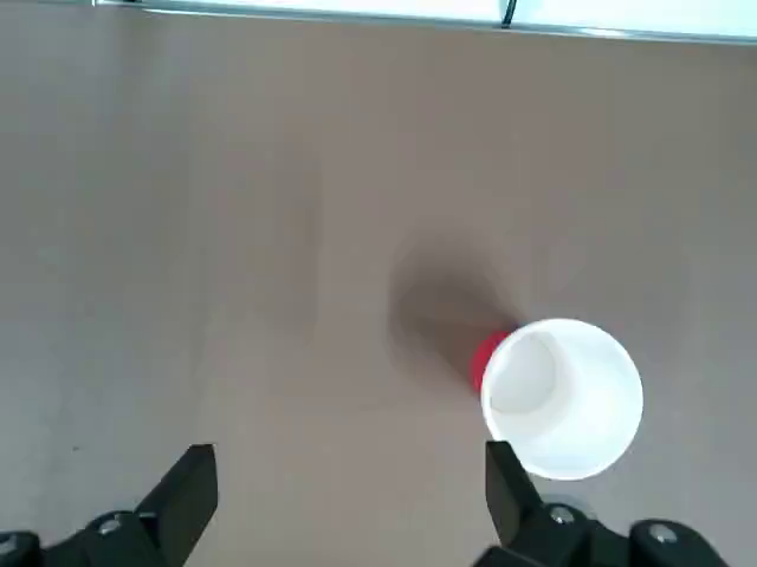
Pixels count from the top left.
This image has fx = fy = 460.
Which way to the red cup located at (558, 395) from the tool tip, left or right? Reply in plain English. Confirmed: right.
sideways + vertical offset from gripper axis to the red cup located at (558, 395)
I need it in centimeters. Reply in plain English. The gripper should go 11.6 cm to the right and 2.5 cm down.
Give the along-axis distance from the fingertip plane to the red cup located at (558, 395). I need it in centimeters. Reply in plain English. Something like 11.8 cm.
